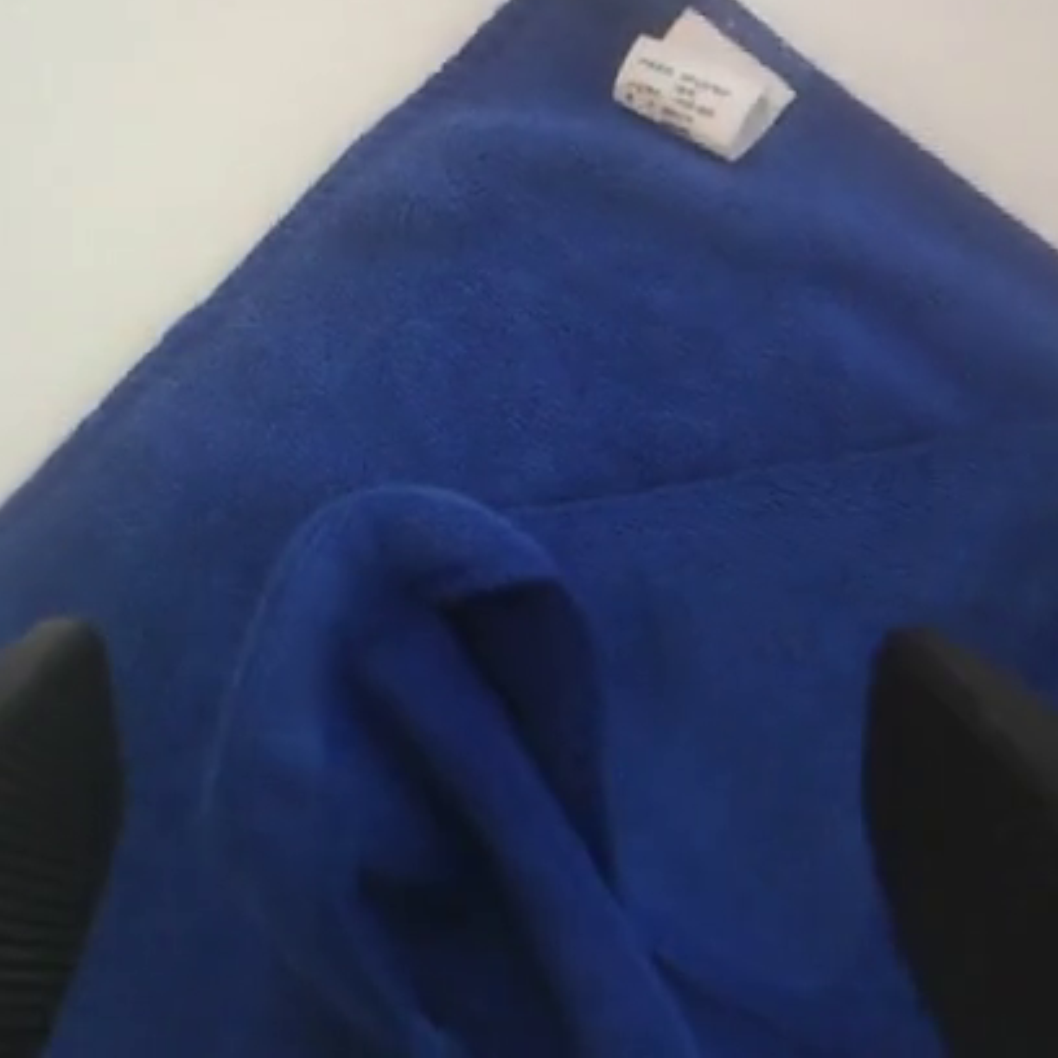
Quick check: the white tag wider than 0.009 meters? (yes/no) yes
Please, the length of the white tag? roughly 0.030 meters
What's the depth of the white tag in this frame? roughly 0.231 meters
